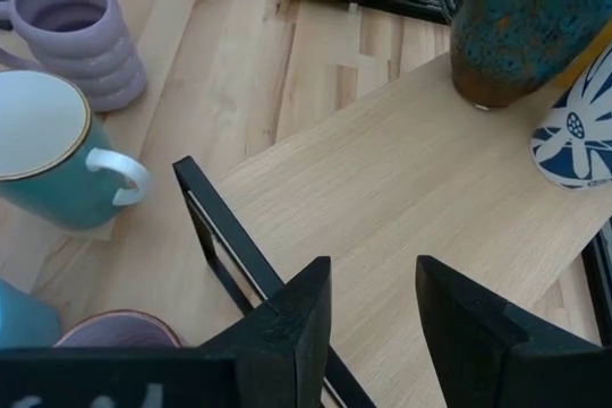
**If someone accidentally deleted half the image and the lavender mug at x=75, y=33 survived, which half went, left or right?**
Right.

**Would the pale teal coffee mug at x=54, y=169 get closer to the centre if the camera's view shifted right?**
No.

